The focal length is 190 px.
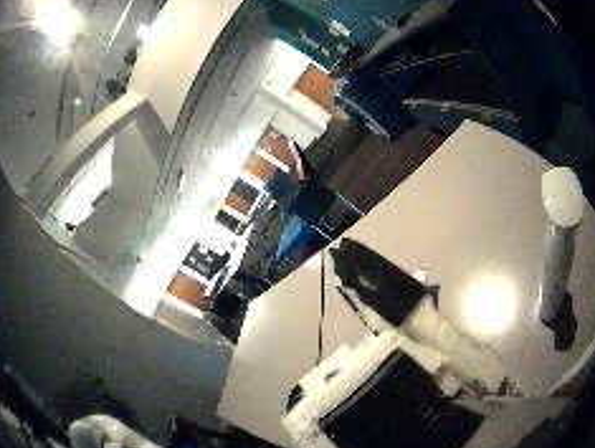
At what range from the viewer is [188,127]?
123.81 inches

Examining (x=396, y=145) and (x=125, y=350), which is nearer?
(x=125, y=350)

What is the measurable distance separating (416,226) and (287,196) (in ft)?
9.77

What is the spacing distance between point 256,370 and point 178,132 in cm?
379.6

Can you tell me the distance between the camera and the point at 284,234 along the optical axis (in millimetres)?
2763

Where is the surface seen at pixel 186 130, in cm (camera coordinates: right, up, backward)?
(-209.6, 184.0, -311.3)

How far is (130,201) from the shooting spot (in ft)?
10.11

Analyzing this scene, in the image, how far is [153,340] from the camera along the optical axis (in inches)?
57.56

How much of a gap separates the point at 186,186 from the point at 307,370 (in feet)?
16.50

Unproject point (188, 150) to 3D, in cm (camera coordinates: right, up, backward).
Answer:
(-231.5, 162.3, -361.5)

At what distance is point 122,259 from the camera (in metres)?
3.03

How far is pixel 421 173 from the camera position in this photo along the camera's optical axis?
644mm

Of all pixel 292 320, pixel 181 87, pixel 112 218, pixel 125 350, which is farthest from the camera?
pixel 112 218

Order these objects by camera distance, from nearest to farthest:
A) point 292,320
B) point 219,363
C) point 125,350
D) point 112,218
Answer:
1. point 292,320
2. point 125,350
3. point 219,363
4. point 112,218

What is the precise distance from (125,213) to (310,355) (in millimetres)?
4600

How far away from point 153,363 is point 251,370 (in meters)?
1.52

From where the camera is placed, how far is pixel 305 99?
485.3 cm

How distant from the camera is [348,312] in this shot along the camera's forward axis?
0.58 m

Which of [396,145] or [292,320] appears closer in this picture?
[292,320]

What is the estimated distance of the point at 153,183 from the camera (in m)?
3.01

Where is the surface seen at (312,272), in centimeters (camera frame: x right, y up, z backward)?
(7.8, -23.7, -93.3)

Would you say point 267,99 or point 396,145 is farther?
point 267,99

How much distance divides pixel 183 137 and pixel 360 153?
11.402 feet
